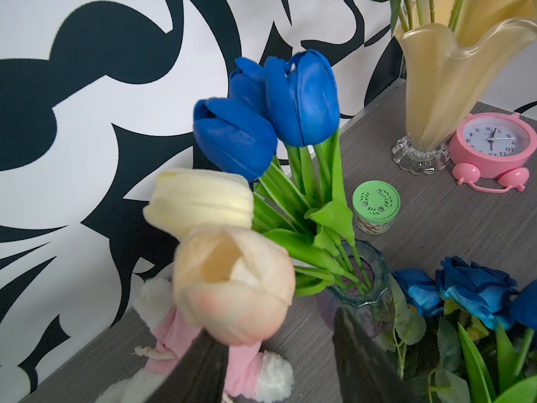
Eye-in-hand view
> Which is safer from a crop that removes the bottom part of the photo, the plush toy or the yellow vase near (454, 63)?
The yellow vase.
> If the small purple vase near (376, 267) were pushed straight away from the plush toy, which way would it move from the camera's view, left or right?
Right.
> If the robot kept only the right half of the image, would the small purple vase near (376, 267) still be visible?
Yes.
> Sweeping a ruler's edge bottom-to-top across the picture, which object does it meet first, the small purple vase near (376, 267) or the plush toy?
The plush toy.
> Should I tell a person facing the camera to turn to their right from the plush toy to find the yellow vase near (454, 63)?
No.
